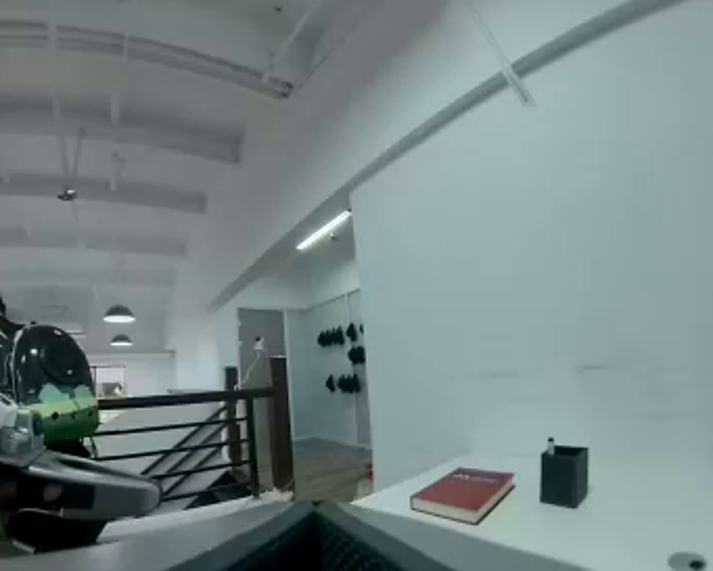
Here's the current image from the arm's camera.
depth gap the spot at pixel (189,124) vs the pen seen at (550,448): 2.25 m.
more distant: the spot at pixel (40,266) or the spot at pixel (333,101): The spot at pixel (40,266).
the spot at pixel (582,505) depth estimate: 0.49 m.
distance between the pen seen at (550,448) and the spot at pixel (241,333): 4.30 m.
